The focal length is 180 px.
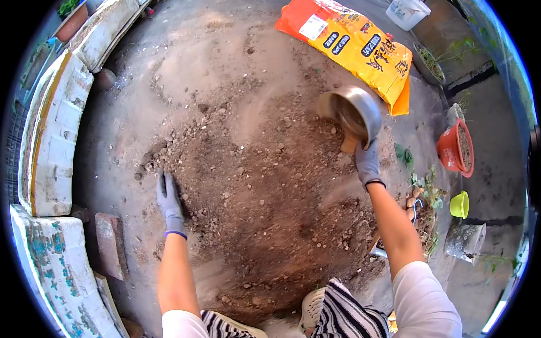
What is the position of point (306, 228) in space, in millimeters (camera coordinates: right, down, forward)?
(99, 167, 468)

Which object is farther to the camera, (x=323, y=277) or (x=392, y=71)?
(x=392, y=71)

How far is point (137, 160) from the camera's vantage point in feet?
1.541

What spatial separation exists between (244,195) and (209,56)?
53.4cm

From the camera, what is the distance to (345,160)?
55.1cm

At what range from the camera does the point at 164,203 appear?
391 mm

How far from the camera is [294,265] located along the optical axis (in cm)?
41.8

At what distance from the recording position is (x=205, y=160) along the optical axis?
449mm

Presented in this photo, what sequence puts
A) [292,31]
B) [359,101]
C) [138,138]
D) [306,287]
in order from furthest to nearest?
1. [292,31]
2. [138,138]
3. [306,287]
4. [359,101]

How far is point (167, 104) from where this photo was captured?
1.648 ft

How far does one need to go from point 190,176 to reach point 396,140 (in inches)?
30.25

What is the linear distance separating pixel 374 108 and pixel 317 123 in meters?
0.183

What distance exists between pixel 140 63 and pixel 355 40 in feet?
3.029

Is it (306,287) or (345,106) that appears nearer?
(306,287)

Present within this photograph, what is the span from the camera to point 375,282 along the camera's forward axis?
0.514m

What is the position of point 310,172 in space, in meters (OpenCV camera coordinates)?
(0.112, 0.010, 0.486)

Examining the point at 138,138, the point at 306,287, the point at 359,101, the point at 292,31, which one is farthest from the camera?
the point at 292,31

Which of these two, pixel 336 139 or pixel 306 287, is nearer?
pixel 306 287

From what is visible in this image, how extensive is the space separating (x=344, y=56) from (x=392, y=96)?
0.243 meters

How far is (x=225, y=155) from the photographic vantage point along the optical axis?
0.493m

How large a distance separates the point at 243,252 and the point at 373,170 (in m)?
0.418

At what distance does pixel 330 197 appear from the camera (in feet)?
1.731

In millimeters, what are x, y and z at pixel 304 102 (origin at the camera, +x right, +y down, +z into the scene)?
(114, -226, 558)
